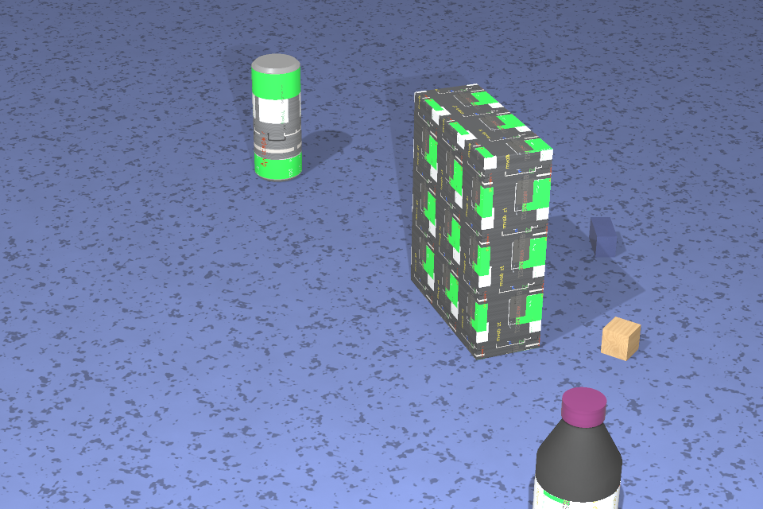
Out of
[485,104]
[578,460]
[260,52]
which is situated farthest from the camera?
[260,52]

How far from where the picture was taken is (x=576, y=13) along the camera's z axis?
2.205 meters

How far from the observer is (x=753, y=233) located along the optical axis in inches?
62.82

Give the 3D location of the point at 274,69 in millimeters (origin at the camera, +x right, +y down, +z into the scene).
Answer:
(-114, -198, 1632)

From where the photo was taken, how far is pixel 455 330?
1406 mm

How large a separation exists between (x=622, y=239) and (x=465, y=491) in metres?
0.469

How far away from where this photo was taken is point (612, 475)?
1034mm

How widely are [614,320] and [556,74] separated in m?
0.675

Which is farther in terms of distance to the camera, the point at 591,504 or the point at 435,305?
the point at 435,305

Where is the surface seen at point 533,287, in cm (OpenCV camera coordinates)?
(13.5, 2.9, 135.6)

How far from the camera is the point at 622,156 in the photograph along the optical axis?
1.765 m

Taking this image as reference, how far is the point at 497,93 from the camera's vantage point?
1.931 meters

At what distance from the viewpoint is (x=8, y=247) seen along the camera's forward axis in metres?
1.552

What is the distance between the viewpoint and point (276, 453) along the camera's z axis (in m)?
1.242

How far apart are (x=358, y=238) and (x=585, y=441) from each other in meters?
0.592

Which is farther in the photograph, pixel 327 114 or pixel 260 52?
pixel 260 52

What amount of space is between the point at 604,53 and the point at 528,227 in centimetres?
79.5

